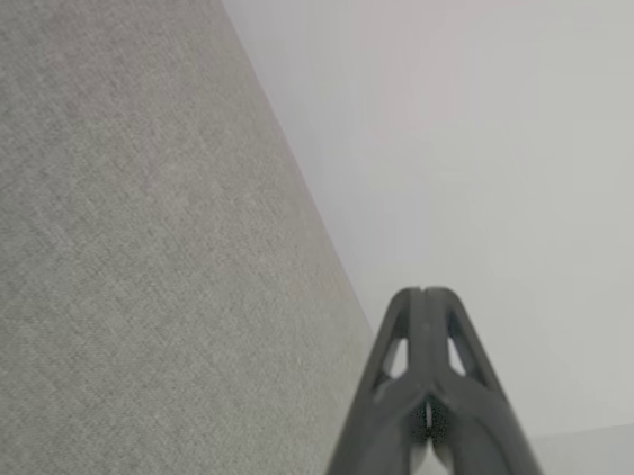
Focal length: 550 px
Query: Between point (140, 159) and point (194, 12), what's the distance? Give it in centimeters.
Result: 11.4 centimetres.
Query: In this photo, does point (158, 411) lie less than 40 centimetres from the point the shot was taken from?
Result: Yes.
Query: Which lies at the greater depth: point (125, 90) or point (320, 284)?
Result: Point (320, 284).
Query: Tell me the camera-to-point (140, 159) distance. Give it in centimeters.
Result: 25.4 centimetres.
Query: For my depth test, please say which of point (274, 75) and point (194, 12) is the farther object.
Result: Point (274, 75).
